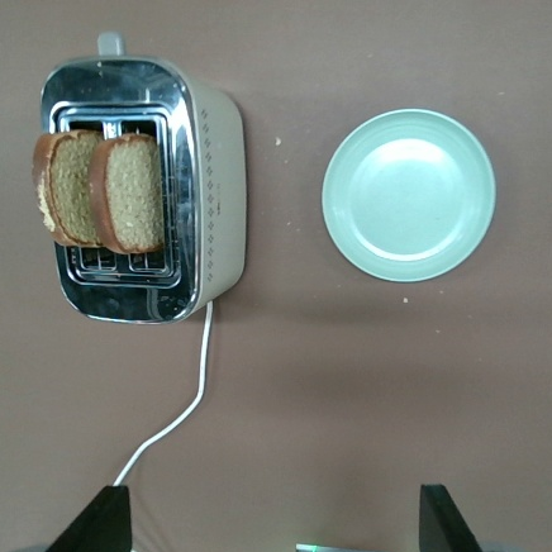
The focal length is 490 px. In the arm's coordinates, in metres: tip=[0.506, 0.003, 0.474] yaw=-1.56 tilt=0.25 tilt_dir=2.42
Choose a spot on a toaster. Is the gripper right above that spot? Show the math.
Toaster: at (114, 94)
Spot straight below the gripper: (364, 256)
Error right in the picture ≈ -0.216 m
Error up in the picture ≈ 0.175 m
Picture right, in the arm's axes = (cos(yaw), sin(yaw)) = (cos(-1.56), sin(-1.56)) = (0.011, -1.000)
Picture up, in the arm's axes = (-sin(yaw), cos(yaw)) = (1.000, 0.011)
Move = error right × picture right + error up × picture up = -0.216 × (0.011, -1.000) + 0.175 × (1.000, 0.011) = (0.173, 0.218) m
New position = tip + move = (0.506, 0.003) + (0.173, 0.218) = (0.679, 0.221) m
Distance to move = √(0.173² + 0.218²) = 0.278 m
Lined up (within 0.02 m)? 0.278 ≥ 0.02, so no
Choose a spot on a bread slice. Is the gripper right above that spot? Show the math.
Bread slice: at (63, 155)
Spot straight below the gripper: (364, 256)
Error right in the picture ≈ -0.255 m
Error up in the picture ≈ 0.124 m
Picture right, in the arm's axes = (cos(yaw), sin(yaw)) = (cos(-1.56), sin(-1.56)) = (0.011, -1.000)
Picture up, in the arm's axes = (-sin(yaw), cos(yaw)) = (1.000, 0.011)
Move = error right × picture right + error up × picture up = -0.255 × (0.011, -1.000) + 0.124 × (1.000, 0.011) = (0.121, 0.256) m
New position = tip + move = (0.506, 0.003) + (0.121, 0.256) = (0.627, 0.259) m
Distance to move = √(0.121² + 0.256²) = 0.283 m
Lined up (within 0.02 m)? 0.283 ≥ 0.02, so no
